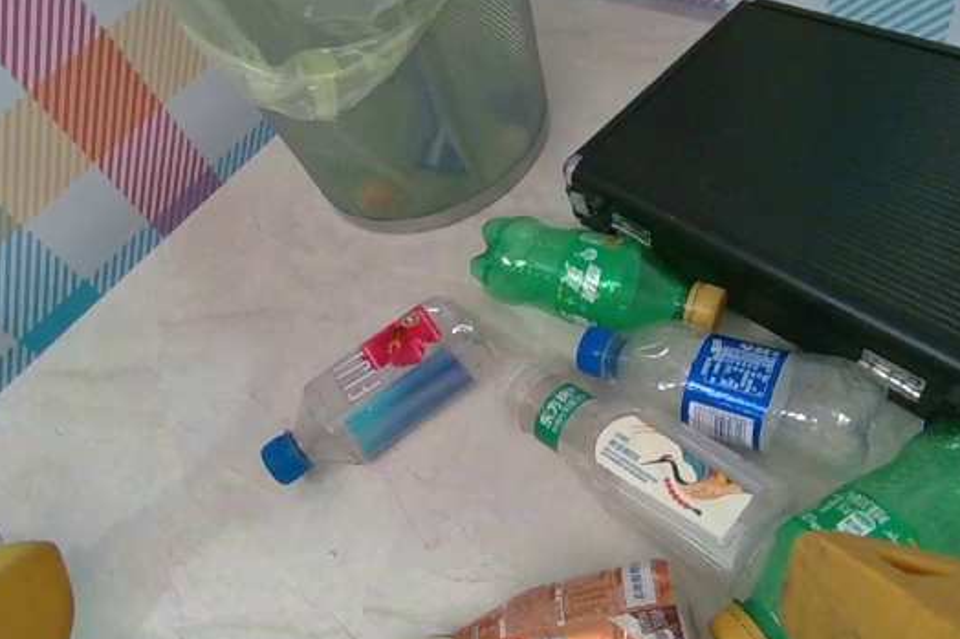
Input: Laying a cloth over one half of the frame, left or right, which half leaves the part of the black case at 823,176 covered?
Output: right
Input: Which way should the white-labelled bottle at 642,476 slide to reach the nearer side edge of the photo, left or right?
Output: right
